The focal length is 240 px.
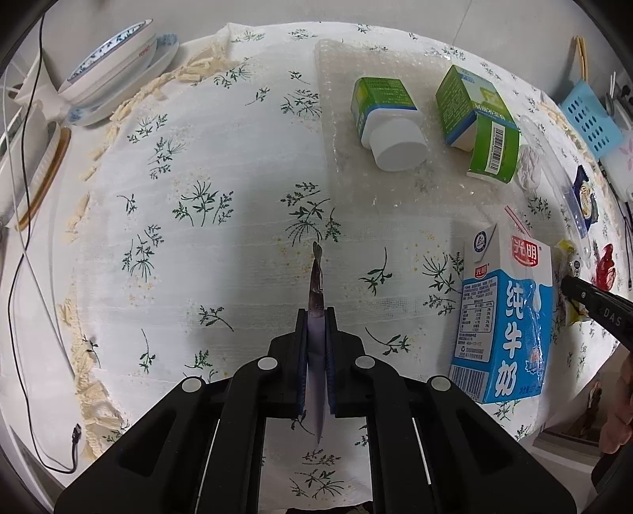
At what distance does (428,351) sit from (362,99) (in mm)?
172

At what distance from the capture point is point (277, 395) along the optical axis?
68 mm

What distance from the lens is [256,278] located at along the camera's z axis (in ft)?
0.473

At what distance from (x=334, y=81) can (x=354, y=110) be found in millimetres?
70

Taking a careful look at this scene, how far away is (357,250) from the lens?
15.1 centimetres

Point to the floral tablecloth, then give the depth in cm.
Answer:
[222,245], 14.9 cm

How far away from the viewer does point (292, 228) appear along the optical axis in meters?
0.152

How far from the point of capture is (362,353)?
0.289ft

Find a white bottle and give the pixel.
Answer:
[388,127]

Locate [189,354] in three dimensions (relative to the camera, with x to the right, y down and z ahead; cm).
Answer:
(-7.8, 6.0, 13.1)

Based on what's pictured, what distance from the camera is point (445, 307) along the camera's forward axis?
5.67 inches

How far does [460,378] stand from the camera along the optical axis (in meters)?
0.119

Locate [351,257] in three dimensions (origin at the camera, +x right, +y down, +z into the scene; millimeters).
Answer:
(23, -1, 149)

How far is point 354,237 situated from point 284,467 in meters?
0.159

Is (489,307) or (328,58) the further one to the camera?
(328,58)

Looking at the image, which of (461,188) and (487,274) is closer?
(487,274)

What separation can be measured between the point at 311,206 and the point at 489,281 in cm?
12.2

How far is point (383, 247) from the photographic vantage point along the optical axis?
152 mm

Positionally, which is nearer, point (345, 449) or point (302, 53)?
point (345, 449)
